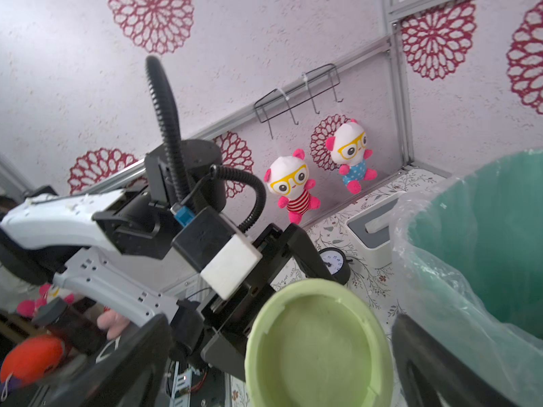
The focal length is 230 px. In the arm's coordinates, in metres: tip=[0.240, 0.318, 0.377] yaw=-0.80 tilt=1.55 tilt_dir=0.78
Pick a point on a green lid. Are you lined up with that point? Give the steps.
Green lid: at (319, 359)
Going straight down, the gripper lands at: (318, 386)
Error right in the image: about 0.003 m
Error up in the image: about 0.009 m
Image right, in the arm's axes = (cos(yaw), sin(yaw)) = (cos(-0.80), sin(-0.80)) = (0.697, -0.717)
Image up, in the arm's axes = (-sin(yaw), cos(yaw)) = (0.717, 0.697)
Move = error right * image right + error up * image up = 0.003 * (0.697, -0.717) + 0.009 * (0.717, 0.697) = (0.009, 0.004) m
Target = tip + move = (0.240, 0.318) + (0.009, 0.004) = (0.249, 0.322) m
Length of the move = sqrt(0.009^2 + 0.004^2) = 0.010 m
Lined up (within 0.02 m)? 0.010 < 0.02, so yes
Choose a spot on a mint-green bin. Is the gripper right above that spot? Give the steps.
Mint-green bin: at (500, 240)
Going straight down, the gripper lands at: (318, 386)
Error right in the image: about 0.222 m
Error up in the image: about 0.179 m
Image right, in the arm's axes = (cos(yaw), sin(yaw)) = (cos(-0.80), sin(-0.80)) = (0.697, -0.717)
Image up, in the arm's axes = (-sin(yaw), cos(yaw)) = (0.717, 0.697)
Move = error right * image right + error up * image up = 0.222 * (0.697, -0.717) + 0.179 * (0.717, 0.697) = (0.283, -0.034) m
Target = tip + move = (0.240, 0.318) + (0.283, -0.034) = (0.523, 0.284) m
Length of the move = sqrt(0.283^2 + (-0.034)^2) = 0.285 m
Lined up (within 0.02 m)? 0.285 >= 0.02, so no
